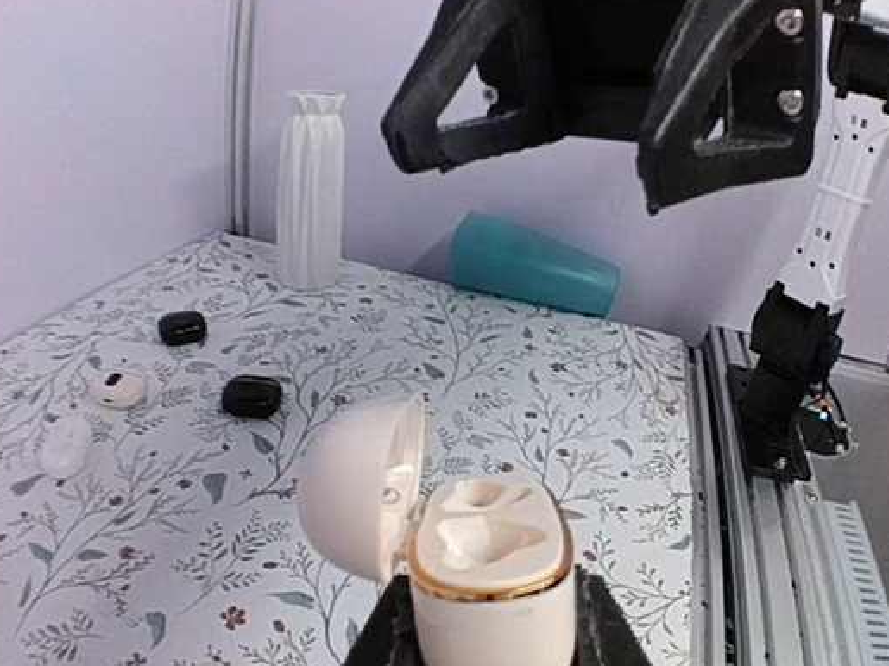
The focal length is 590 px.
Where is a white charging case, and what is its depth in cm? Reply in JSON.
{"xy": [487, 559], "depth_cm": 7.6}
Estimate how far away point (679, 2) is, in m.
0.141
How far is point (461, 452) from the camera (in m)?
0.479
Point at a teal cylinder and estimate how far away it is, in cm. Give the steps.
Pixel: (534, 263)
Endpoints: (450, 246), (617, 286)
Size in the image = √((617 - 450)² + (286 - 246)²) = 172 px
True size ≈ 21.7 cm
Depth = focal length × true size / size in the image = 590 × 21.7 / 172 = 74.4 cm
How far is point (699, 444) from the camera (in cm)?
53.1
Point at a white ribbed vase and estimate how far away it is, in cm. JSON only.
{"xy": [308, 187], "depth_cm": 65.1}
